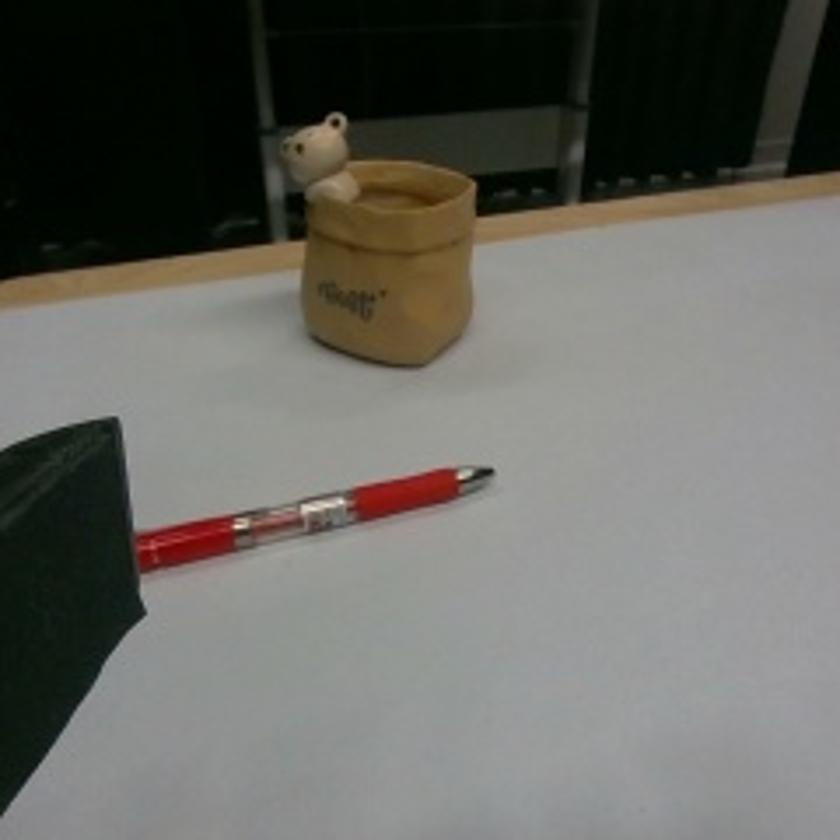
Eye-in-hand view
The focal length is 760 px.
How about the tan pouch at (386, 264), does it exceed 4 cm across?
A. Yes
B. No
A. Yes
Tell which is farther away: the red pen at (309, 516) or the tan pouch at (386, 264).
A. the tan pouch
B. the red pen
A. the tan pouch
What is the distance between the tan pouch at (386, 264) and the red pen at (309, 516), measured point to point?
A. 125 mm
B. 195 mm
A. 125 mm
